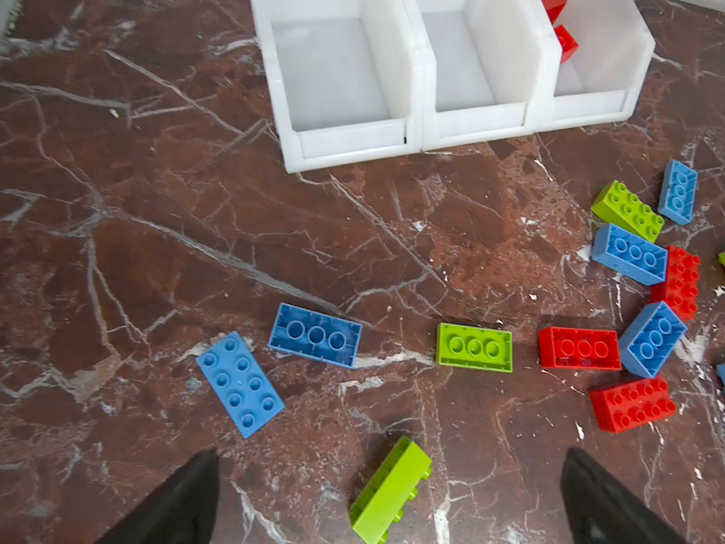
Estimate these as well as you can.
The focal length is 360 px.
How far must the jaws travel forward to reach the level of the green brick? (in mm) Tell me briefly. About 94 millimetres along the axis.
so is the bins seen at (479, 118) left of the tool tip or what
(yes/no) no
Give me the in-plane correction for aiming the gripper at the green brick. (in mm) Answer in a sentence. The move is 4 millimetres to the right and 151 millimetres down.
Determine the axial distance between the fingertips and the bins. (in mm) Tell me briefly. Roughly 289 millimetres.
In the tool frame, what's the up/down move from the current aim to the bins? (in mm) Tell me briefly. Offset is 52 millimetres up.
